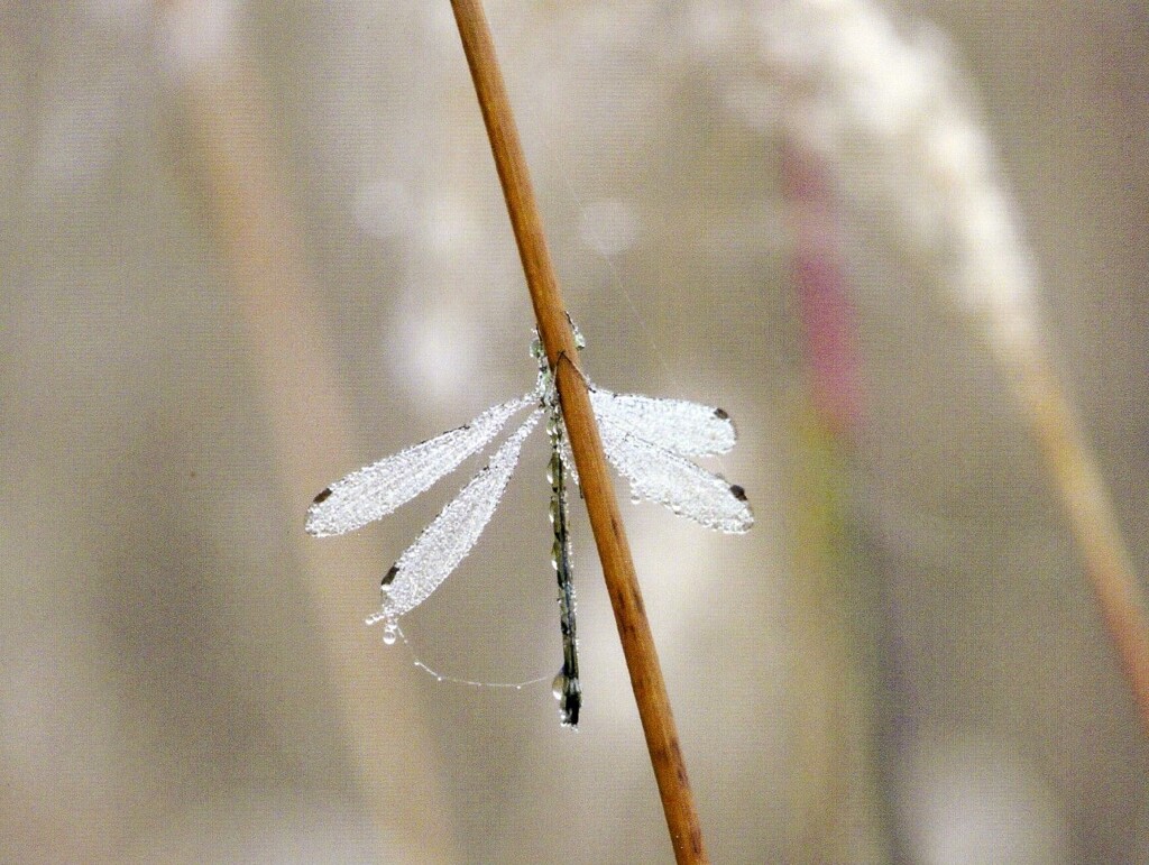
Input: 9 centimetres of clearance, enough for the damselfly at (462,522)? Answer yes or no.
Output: yes
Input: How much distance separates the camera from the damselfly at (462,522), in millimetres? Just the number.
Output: 137
